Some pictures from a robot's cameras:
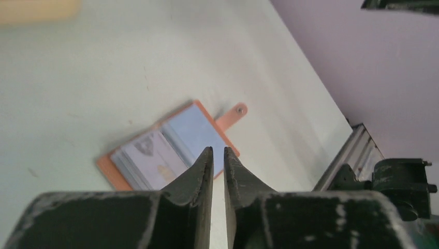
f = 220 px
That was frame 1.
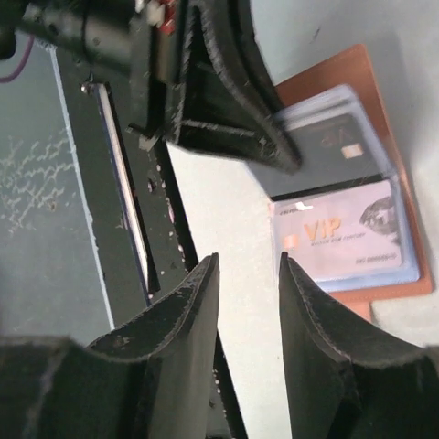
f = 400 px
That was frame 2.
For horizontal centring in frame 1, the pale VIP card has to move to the right.
